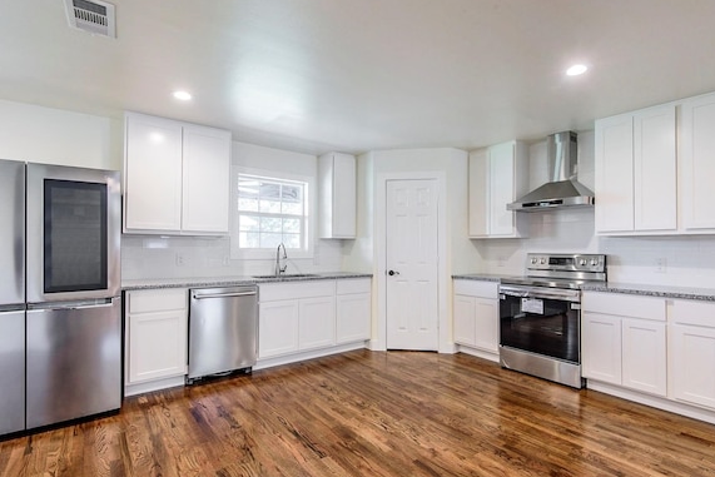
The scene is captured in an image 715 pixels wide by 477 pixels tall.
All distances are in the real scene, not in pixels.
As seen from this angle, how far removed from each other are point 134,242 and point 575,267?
443cm

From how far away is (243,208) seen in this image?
4.49 metres

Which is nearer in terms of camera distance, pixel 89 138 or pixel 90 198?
pixel 90 198

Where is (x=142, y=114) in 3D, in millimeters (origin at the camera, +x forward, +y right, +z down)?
(3448, -1921, -1104)

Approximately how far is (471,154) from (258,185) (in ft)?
8.72

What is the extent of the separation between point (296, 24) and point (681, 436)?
3.53 meters

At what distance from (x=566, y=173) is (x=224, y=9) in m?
3.50

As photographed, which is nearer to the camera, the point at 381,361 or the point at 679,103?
the point at 679,103

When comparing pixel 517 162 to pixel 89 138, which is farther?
pixel 517 162

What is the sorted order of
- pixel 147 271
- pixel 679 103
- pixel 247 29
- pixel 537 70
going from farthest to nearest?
1. pixel 147 271
2. pixel 679 103
3. pixel 537 70
4. pixel 247 29

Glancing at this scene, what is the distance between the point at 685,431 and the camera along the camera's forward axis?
8.48 feet

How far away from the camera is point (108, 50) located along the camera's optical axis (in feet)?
7.79

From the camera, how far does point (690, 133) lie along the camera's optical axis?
3.01m

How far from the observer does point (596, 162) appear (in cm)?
358

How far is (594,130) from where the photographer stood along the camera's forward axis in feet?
12.6

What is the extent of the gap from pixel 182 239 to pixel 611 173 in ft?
13.8

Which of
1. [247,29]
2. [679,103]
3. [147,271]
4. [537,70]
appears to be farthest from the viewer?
[147,271]

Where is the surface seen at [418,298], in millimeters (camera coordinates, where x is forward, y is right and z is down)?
(4606, 741, 728)

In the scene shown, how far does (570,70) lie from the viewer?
2592 millimetres

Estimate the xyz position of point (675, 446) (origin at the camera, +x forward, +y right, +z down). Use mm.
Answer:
(2382, 2007, 1313)

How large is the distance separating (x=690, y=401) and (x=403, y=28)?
3.24 meters

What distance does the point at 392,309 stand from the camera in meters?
4.66

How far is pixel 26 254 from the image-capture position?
8.51ft
